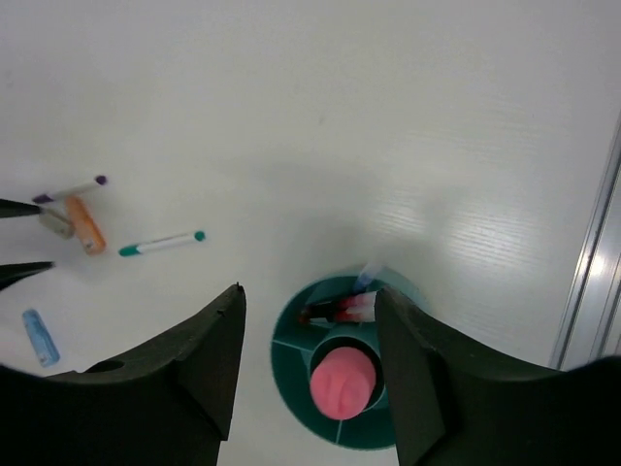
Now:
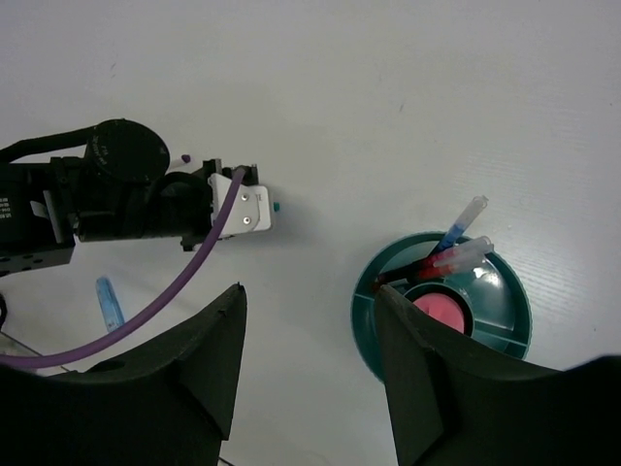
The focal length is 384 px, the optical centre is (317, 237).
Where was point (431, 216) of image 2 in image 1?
[357, 238]
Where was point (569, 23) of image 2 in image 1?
[489, 25]
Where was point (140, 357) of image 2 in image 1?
on the gripper
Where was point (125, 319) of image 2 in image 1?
[60, 354]
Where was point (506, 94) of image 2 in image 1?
[427, 105]
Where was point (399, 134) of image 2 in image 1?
[320, 150]
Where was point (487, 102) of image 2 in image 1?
[409, 114]
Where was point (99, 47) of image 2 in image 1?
out of view
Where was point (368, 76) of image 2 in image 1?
[284, 85]
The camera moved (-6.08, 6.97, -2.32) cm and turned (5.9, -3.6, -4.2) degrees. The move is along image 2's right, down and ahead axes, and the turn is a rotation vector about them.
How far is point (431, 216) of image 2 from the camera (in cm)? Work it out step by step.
Match in image 1: (357, 238)
Lens distortion: small
With the camera's turn undone = (357, 238) rotated by (-5.9, 3.6, 4.2) degrees = (380, 282)
Parallax in y = 282 - 216 = 66 px
Pixels from centre = 282 - 237 = 45 px
Depth = (focal length * move down - pixels from centre * move ahead) / parallax = (384 * 6.97 - 45 * (-2.32)) / 66 = (2676.48 - (-104.4)) / 66 = 2780.88 / 66 = 42.1 cm
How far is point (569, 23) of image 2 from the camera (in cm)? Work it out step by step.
Match in image 1: (489, 25)
Lens distortion: small
With the camera's turn undone = (489, 25) rotated by (-5.9, 3.6, 4.2) degrees = (523, 82)
Parallax in y = 82 - 23 = 59 px
Pixels from centre = 82 - 237 = -155 px
Depth = (focal length * move down - pixels from centre * move ahead) / parallax = (384 * 6.97 - (-155) * (-2.32)) / 59 = (2676.48 - 359.6) / 59 = 2316.88 / 59 = 39.3 cm
